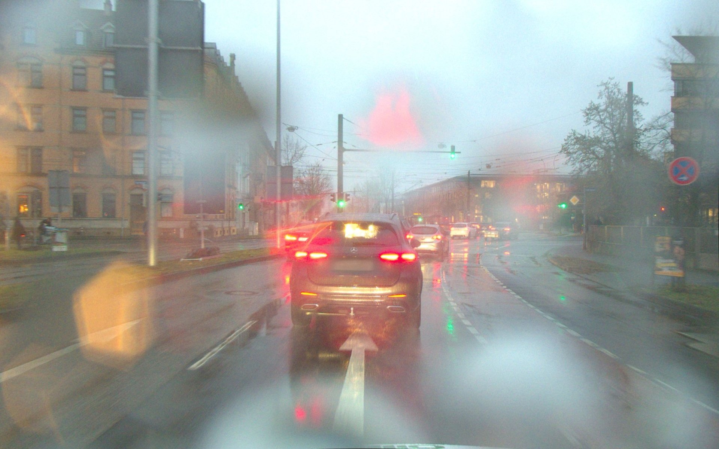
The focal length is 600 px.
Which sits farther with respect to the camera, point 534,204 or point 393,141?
point 534,204

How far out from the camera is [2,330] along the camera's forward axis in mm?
8175

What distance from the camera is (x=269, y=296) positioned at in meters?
7.55

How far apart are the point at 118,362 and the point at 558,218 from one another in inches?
1289

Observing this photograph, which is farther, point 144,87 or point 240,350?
point 144,87

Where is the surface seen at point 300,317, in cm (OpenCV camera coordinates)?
(-82, 116, 763)

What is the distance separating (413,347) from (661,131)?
919cm

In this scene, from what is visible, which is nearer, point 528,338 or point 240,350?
point 240,350

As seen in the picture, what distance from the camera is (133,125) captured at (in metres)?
52.5

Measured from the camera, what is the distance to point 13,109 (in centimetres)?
4994

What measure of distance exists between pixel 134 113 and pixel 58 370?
50.2 meters

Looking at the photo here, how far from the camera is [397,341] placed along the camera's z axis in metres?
7.58

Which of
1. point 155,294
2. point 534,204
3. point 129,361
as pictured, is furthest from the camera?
point 534,204

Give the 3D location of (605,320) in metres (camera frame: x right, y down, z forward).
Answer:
(3.94, 1.57, 9.91)

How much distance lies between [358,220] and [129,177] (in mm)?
49018

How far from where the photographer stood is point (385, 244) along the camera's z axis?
305 inches

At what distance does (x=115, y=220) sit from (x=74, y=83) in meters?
11.5

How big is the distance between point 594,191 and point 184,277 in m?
26.8

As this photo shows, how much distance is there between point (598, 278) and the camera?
18.0 meters

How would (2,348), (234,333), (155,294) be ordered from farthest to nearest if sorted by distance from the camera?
(155,294)
(234,333)
(2,348)

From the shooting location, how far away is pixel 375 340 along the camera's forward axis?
7612 mm

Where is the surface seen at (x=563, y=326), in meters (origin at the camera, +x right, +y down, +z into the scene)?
(3.01, 1.52, 9.20)

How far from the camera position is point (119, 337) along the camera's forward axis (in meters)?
7.80
